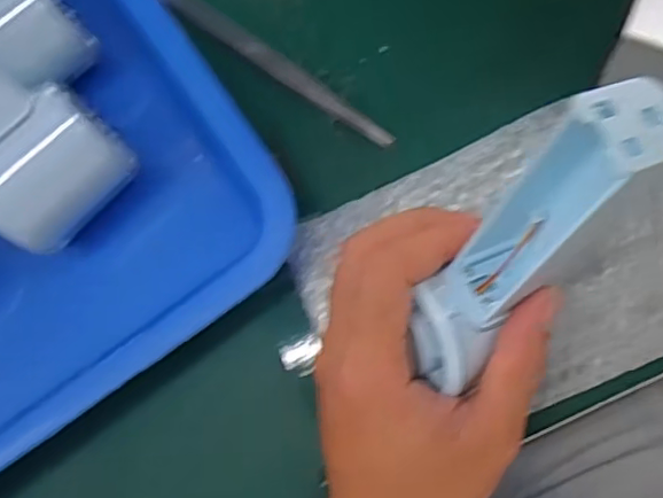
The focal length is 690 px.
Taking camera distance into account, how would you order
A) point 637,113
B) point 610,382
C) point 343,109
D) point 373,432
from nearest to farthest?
point 637,113 < point 373,432 < point 610,382 < point 343,109

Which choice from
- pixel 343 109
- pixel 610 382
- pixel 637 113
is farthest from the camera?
pixel 343 109

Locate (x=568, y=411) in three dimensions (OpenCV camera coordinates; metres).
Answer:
(0.105, 0.072, 0.298)

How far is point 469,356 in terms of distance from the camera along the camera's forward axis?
0.816 ft

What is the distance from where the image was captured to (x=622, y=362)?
0.29 metres

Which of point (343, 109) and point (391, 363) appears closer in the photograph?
point (391, 363)

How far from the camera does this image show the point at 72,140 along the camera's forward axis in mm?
306

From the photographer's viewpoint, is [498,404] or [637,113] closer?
[637,113]

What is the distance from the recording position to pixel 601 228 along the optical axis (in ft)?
0.98

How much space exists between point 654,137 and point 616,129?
0.01 metres

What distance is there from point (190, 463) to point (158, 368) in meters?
0.08

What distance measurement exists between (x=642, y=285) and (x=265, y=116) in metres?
0.19

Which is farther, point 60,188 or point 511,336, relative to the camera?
point 60,188

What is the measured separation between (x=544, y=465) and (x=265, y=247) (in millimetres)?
263

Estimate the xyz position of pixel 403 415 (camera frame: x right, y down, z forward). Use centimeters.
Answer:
(2.5, 5.8, 24.0)

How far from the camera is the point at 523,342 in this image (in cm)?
24.4

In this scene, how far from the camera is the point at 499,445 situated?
0.800 ft

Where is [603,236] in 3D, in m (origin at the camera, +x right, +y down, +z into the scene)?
(0.121, -0.005, 0.298)

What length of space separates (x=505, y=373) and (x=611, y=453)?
0.25 m

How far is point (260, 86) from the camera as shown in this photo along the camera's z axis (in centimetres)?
34.3

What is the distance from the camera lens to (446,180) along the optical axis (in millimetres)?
323

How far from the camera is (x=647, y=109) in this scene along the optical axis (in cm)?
18.1

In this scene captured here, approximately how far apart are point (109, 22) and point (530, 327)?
251 mm
